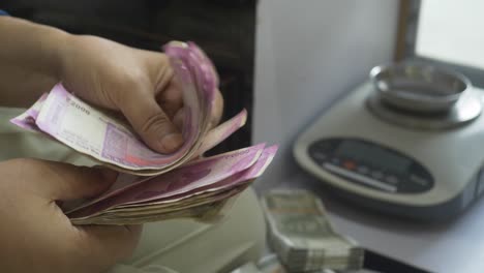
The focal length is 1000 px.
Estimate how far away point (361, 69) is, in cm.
111.4
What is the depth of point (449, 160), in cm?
93.2
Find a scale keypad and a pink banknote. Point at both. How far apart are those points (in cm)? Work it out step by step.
Scale keypad: pixel (370, 165), depth ≈ 94.7 cm
Pink banknote: pixel (178, 179), depth ≈ 64.6 cm
Gap across the image ≈ 16.3 cm
Depth gap = 94.7 − 64.6 = 30.1 cm
Total distance = √(gap across the image² + depth gap²) = √(16.3² + 30.1²) = 34.2 cm
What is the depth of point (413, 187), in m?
0.91
